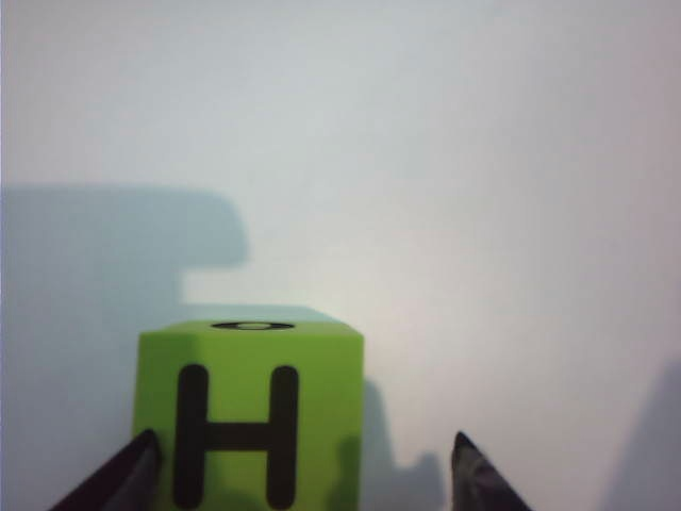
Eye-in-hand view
The distance between the lens and the point at (633, 164) is seven inches.
From the point at (436, 470) to the point at (265, 286) it is three inches.
The estimated depth of the point at (436, 470) from the camera is six inches.
The direct distance between the point at (403, 84) and the point at (479, 265) works out to three inches.
